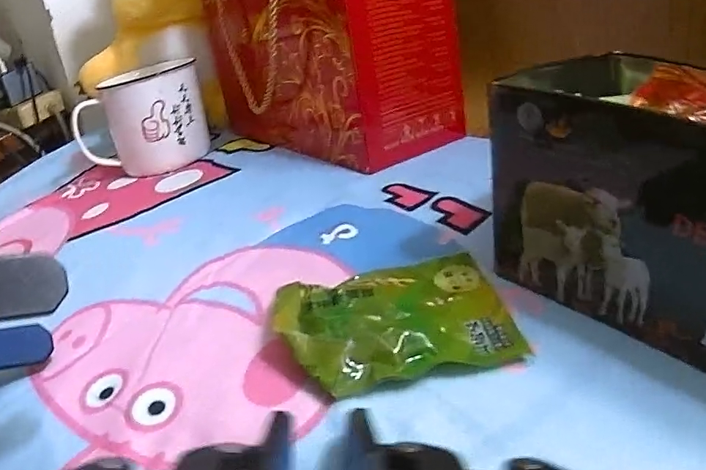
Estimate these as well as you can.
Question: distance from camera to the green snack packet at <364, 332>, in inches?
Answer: Looks like 7.3 in.

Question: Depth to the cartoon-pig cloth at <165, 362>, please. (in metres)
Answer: 0.211 m.

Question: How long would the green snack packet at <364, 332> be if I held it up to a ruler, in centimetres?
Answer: Probably 8.0 cm.

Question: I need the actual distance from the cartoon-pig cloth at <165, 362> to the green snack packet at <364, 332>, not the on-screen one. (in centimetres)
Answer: About 8.3 cm, straight-line.

